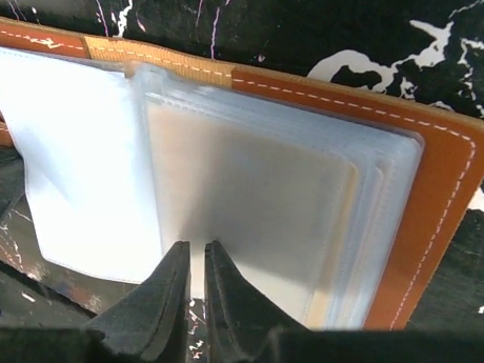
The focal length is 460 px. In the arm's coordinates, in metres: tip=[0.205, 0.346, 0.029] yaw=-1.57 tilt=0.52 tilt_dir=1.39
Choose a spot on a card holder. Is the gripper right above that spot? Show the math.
Card holder: at (459, 142)
Going straight down, the gripper lands at: (215, 219)
Error right in the picture ≈ 0.057 m
Error up in the picture ≈ 0.062 m
Picture right, in the arm's axes = (cos(yaw), sin(yaw)) = (cos(-1.57), sin(-1.57)) = (0.001, -1.000)
Picture up, in the arm's axes = (-sin(yaw), cos(yaw)) = (1.000, 0.001)
Move = error right × picture right + error up × picture up = 0.057 × (0.001, -1.000) + 0.062 × (1.000, 0.001) = (0.062, -0.057) m
New position = tip + move = (0.205, 0.346) + (0.062, -0.057) = (0.267, 0.289) m
Distance to move = √(0.062² + (-0.057)²) = 0.084 m
Lined up (within 0.02 m)? 0.084 ≥ 0.02, so no
